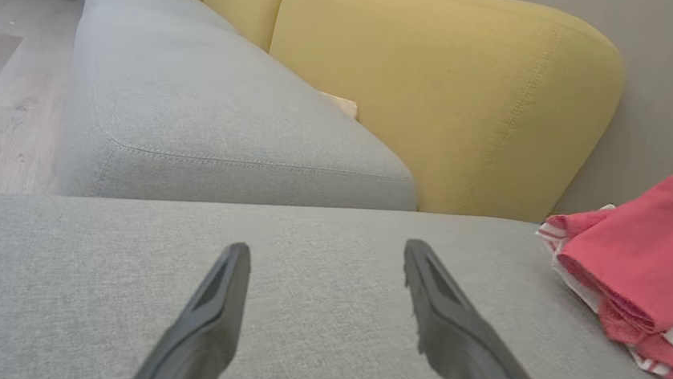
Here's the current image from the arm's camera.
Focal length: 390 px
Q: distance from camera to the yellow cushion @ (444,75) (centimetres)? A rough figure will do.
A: 79 centimetres
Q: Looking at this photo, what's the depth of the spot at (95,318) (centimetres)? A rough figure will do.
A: 18 centimetres
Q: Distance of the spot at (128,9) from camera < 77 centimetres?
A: No
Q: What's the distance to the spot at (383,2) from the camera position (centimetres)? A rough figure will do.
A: 100 centimetres
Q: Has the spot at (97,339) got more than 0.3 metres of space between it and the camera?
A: No
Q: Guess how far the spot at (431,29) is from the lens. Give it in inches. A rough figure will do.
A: 33 inches
